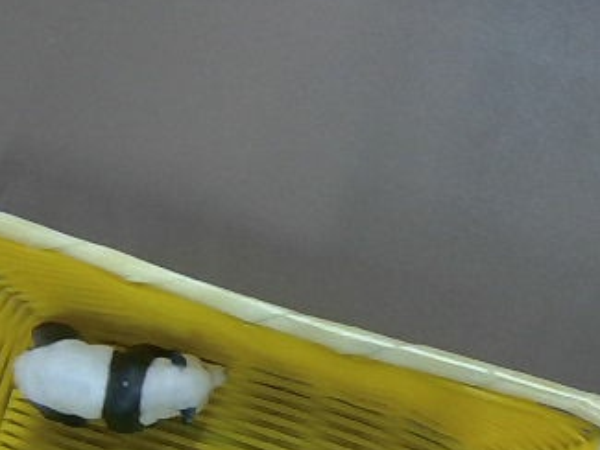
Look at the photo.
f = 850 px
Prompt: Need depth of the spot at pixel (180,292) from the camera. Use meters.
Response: 0.303 meters

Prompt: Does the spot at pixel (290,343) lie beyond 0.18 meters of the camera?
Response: yes

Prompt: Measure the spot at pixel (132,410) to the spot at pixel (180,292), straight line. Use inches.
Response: 2.3 inches

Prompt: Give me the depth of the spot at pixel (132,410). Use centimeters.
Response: 33.1 centimeters

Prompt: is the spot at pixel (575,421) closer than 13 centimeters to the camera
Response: no

